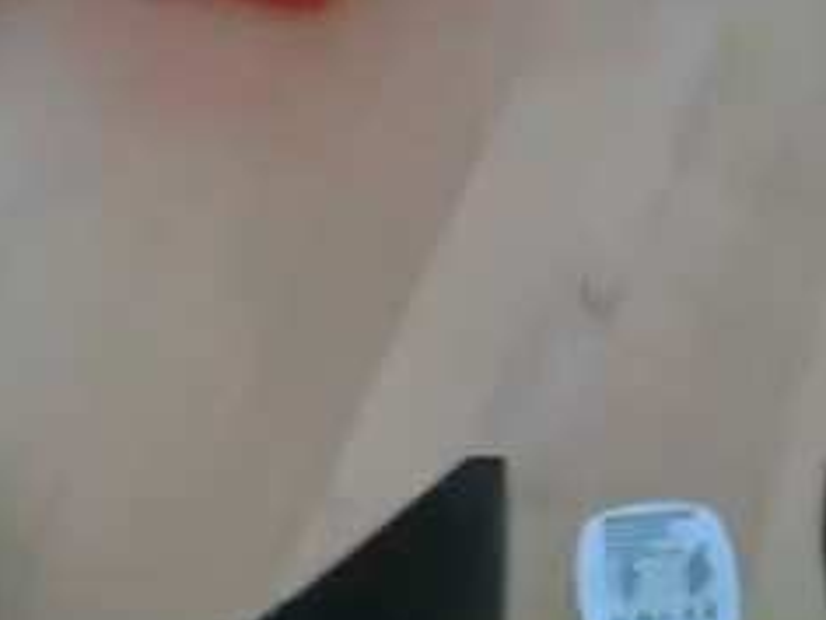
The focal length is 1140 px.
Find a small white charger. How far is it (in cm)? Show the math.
Pixel: (656, 565)
Endpoints: (579, 586), (740, 586)
Span in the image = 740 − 579 = 161 px
True span ≈ 3.0 cm
Distance = focal length × true span / span in the image = 1140 × 3.0 / 161 = 21.2 cm
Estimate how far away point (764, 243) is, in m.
0.282
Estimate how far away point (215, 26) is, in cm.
30.5
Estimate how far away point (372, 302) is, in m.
0.270
